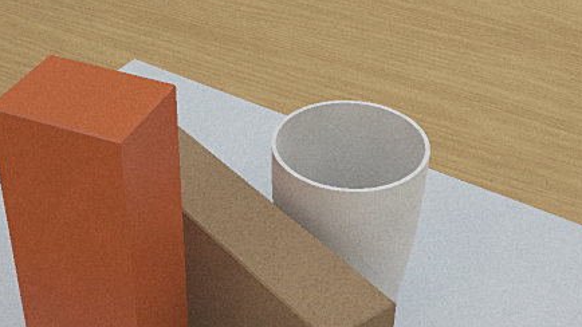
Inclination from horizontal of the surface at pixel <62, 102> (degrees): 0°
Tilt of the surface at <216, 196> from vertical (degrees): 90°
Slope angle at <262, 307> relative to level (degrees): 90°
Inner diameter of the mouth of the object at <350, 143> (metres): 0.06m
